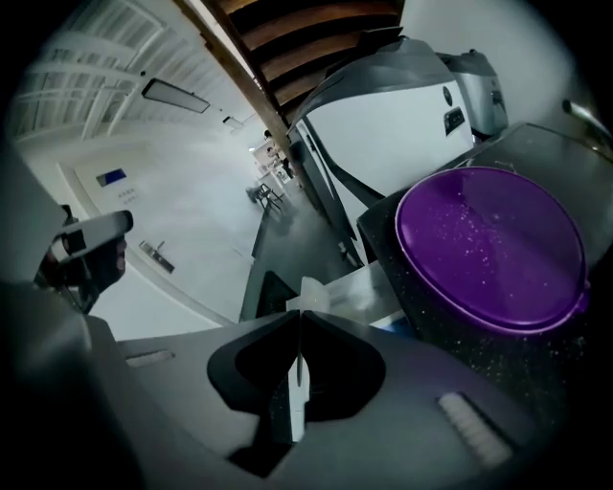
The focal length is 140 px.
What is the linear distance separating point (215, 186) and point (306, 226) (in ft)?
5.250

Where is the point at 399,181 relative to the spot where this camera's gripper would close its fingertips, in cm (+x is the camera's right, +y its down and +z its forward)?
(23.8, -19.3, 19.0)

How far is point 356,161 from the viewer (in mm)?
341

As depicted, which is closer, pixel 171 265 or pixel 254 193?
pixel 171 265

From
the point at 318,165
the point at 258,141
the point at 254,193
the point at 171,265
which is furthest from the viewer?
the point at 258,141

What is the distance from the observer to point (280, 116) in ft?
3.389

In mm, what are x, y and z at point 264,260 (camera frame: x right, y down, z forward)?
(-524, 286, 1898)

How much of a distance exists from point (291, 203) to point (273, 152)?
7.279 feet

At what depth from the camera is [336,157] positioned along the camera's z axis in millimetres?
390

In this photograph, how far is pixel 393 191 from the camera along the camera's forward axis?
12.71 inches

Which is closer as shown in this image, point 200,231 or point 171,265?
point 171,265

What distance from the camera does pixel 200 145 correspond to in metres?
2.034

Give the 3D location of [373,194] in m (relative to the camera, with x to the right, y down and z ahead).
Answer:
(0.191, -0.124, 0.368)

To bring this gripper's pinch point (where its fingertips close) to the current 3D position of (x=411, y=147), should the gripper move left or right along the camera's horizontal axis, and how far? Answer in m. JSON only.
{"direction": "right", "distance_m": 0.238}

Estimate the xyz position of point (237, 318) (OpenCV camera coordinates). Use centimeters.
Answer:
(-68.4, 80.9, 130.3)

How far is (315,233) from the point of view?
170.9 cm

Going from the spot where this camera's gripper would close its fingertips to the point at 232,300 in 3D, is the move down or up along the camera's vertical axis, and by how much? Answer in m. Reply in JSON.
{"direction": "down", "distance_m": 0.597}

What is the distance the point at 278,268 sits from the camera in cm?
162.6

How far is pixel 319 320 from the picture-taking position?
0.090m

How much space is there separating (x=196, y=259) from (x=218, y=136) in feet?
10.882

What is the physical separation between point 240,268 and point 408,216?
1.922 metres

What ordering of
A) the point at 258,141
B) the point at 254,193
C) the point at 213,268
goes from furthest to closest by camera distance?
1. the point at 258,141
2. the point at 254,193
3. the point at 213,268

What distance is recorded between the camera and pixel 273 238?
2.225 m

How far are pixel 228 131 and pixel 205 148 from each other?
161.7 centimetres

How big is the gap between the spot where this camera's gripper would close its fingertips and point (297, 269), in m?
1.356

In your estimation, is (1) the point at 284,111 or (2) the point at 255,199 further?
(2) the point at 255,199

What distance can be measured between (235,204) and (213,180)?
1.777ft
